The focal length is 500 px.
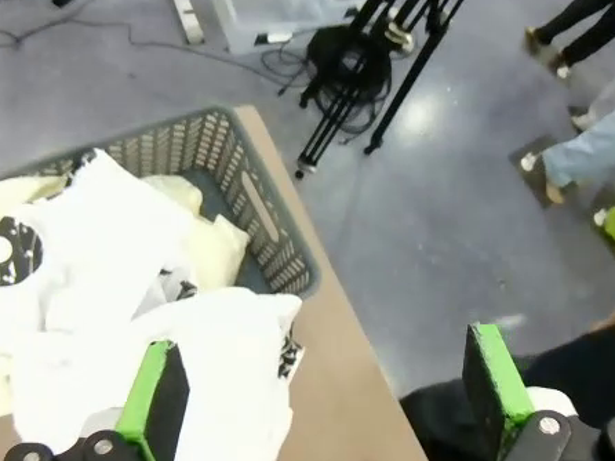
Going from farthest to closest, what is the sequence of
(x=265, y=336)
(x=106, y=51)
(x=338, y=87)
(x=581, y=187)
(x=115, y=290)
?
(x=581, y=187) → (x=338, y=87) → (x=106, y=51) → (x=265, y=336) → (x=115, y=290)

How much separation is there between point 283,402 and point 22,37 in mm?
1718

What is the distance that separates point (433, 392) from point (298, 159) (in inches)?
33.15

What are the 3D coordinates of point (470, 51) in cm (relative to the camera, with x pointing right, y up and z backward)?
(78.5, 86.9, -224.5)

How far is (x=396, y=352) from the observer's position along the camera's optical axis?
1536mm

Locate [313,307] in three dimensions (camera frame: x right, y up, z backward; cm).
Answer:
(0.7, -9.0, -58.9)

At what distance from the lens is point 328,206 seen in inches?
65.65

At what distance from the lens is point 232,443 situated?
383 millimetres

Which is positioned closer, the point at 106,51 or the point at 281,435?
the point at 281,435

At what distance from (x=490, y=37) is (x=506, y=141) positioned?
2.195 ft

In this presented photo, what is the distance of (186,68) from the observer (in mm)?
1710

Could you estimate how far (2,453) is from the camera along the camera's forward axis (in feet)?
1.372

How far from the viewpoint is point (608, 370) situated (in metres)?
0.569

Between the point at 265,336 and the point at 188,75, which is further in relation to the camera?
the point at 188,75

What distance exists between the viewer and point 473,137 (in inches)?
79.39

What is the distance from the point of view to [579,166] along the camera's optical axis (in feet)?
5.839

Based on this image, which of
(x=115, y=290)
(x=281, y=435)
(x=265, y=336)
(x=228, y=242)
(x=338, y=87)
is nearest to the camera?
(x=115, y=290)

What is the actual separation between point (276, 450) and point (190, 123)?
340 millimetres

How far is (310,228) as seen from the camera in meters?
0.630

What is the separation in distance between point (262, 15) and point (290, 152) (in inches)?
24.84

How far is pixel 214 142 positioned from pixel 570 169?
1.741m

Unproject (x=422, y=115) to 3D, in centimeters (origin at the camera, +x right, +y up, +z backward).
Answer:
(46.4, 46.8, -196.8)
